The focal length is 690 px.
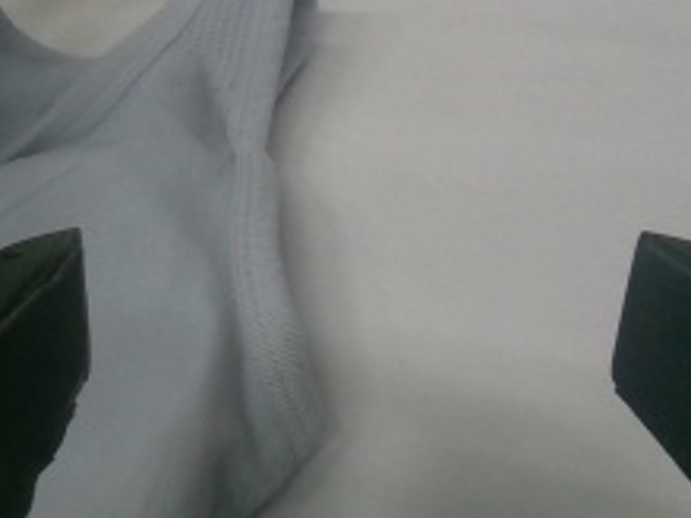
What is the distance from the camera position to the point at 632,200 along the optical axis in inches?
8.83

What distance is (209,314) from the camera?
0.192m

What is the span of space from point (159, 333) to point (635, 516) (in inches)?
5.04

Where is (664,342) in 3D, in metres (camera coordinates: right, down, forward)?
(0.040, 0.010, 0.090)

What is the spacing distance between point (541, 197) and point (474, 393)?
7.3 centimetres

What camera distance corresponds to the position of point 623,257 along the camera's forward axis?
8.33 inches

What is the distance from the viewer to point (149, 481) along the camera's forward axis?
16.8cm

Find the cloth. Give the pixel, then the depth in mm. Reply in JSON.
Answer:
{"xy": [137, 282], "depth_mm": 200}

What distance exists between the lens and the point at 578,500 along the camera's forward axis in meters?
0.172

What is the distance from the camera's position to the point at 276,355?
0.190 metres

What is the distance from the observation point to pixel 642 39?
270 mm

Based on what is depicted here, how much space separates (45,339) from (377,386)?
4.86 inches

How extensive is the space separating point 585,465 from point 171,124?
0.544ft

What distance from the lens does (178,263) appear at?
0.202m

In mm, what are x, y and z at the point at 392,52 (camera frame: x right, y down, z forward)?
(19, -84, 278)

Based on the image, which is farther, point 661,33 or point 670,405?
point 661,33

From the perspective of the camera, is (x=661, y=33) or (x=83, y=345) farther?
(x=661, y=33)

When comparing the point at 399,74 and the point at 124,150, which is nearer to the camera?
the point at 124,150
